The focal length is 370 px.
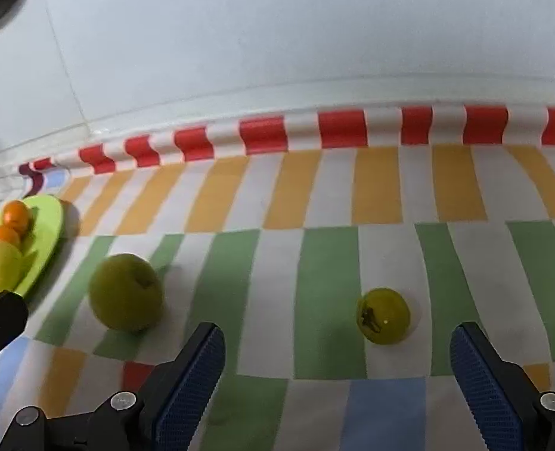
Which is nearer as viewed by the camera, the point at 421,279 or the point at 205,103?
the point at 421,279

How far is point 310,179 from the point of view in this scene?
0.312 metres

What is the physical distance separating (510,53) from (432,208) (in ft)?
0.584

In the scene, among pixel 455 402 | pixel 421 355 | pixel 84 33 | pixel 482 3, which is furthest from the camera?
pixel 84 33

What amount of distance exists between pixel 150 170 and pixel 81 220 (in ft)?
0.313

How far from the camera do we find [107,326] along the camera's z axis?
0.692 ft

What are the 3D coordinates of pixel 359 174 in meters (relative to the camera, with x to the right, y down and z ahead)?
(0.069, -0.043, 0.304)

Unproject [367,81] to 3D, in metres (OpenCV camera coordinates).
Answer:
(0.080, -0.134, 0.315)

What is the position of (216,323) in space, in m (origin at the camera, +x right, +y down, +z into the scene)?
(-0.039, 0.060, 0.219)

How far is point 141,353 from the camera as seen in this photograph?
0.693 feet

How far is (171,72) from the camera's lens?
0.341 metres

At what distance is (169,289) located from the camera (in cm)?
24.9

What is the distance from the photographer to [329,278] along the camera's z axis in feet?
0.746

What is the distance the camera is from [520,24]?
242 mm

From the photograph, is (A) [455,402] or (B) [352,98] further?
(B) [352,98]

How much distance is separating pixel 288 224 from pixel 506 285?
0.523 feet

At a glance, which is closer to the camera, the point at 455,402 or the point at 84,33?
the point at 455,402

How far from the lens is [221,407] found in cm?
17.6

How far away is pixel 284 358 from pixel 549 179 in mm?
262

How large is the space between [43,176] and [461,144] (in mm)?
524

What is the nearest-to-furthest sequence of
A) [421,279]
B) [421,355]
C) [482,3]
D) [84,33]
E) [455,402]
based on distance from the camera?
[455,402] < [421,355] < [421,279] < [482,3] < [84,33]

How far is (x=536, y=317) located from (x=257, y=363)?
162 mm

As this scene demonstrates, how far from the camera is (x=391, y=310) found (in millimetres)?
172
